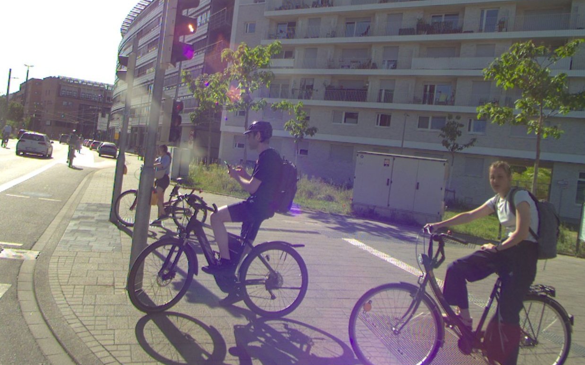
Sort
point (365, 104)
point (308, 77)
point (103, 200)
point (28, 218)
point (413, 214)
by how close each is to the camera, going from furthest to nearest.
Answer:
point (308, 77)
point (365, 104)
point (413, 214)
point (103, 200)
point (28, 218)

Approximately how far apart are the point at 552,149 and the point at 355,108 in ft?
49.1

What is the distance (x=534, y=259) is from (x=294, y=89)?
41.5m

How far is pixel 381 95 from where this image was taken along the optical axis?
40.4 m

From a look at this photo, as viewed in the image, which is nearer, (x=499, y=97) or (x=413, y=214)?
(x=413, y=214)

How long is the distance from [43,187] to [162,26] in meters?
10.1

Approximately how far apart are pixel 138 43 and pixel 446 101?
112 feet

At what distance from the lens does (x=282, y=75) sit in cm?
4471

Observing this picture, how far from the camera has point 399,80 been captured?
132 ft

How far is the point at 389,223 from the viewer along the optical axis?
1358 cm

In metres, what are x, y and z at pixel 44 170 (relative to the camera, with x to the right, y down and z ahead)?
(-10.52, -0.49, 18.96)

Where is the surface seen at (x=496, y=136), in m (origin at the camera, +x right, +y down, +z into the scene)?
(15.24, -3.43, 37.04)

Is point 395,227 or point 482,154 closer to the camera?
point 395,227

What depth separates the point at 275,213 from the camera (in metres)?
4.57

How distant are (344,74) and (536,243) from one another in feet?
129

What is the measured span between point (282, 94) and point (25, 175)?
1214 inches

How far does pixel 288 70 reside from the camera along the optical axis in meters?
44.0

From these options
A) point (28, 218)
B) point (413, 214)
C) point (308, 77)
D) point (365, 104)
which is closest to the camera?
point (28, 218)

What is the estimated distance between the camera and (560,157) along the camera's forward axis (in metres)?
35.2

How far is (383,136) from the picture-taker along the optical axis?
4072 cm

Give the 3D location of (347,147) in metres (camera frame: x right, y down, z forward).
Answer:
(4.86, -3.07, 42.83)

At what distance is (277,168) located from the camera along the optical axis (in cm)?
449

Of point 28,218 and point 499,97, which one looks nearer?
point 28,218
